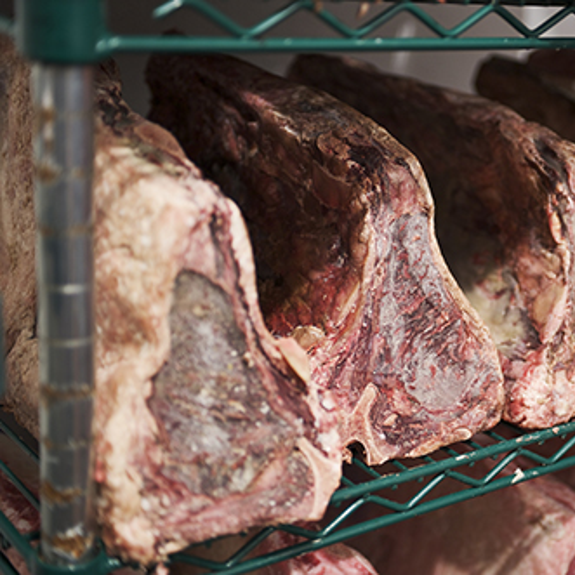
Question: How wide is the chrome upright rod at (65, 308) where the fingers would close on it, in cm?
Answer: about 2.4cm

